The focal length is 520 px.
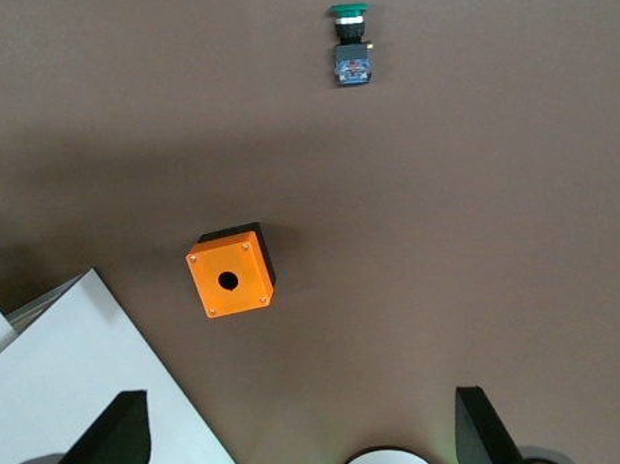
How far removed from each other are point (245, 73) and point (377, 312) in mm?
319

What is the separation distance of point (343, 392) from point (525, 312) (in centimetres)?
25.0

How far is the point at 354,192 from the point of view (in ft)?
1.923

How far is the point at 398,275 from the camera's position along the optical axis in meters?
0.617

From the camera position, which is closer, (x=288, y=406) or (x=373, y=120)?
(x=373, y=120)

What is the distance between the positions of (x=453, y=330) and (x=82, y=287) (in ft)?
1.440

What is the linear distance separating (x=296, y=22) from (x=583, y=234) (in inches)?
15.70

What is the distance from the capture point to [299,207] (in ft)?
1.958

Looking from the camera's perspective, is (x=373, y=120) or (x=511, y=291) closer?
(x=373, y=120)

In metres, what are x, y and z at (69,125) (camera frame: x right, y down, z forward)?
(-0.266, -0.118, 0.583)

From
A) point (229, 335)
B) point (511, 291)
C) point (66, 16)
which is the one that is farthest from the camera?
point (229, 335)

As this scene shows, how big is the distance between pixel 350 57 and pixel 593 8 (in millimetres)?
252

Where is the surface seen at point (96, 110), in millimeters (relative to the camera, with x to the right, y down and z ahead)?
(-234, -133, 575)

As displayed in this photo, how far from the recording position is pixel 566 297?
24.08 inches

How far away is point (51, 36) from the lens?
551mm

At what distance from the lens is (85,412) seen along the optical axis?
1.702 feet

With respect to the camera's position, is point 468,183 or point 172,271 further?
point 172,271

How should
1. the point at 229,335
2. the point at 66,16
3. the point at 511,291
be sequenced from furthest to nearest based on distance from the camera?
the point at 229,335 → the point at 511,291 → the point at 66,16

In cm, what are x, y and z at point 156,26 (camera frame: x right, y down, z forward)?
(-15.9, -21.5, 53.9)

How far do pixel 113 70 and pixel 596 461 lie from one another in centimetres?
78.1

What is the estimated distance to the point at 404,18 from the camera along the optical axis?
0.516 meters

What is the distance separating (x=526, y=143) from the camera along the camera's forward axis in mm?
551

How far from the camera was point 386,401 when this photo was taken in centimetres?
68.3
